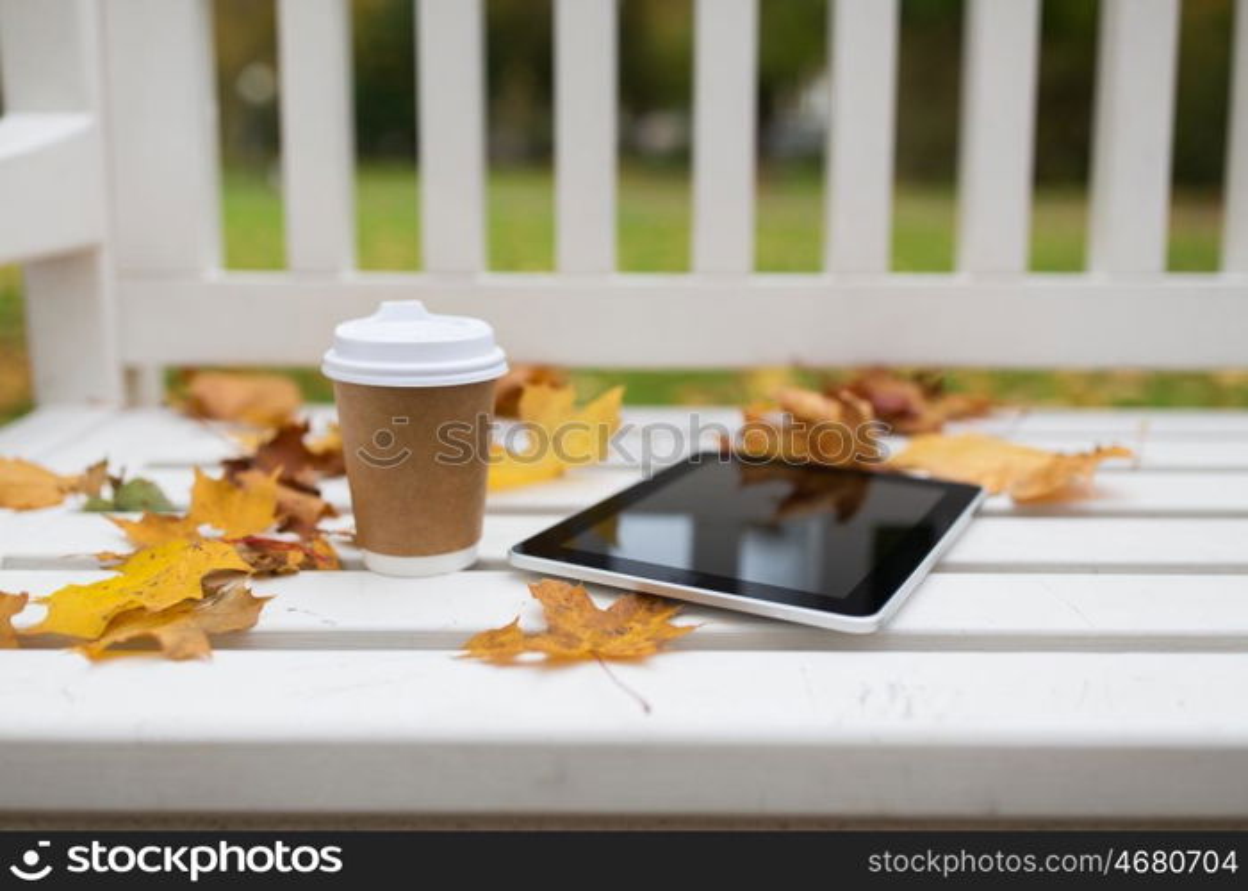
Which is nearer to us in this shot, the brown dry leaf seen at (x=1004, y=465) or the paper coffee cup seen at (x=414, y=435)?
paper coffee cup
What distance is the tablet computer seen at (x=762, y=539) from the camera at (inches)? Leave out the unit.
36.9
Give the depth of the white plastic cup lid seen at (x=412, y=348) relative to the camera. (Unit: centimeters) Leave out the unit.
86.1
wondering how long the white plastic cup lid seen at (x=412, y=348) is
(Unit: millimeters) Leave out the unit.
77
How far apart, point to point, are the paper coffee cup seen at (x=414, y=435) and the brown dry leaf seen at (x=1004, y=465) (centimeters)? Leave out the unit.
38.3
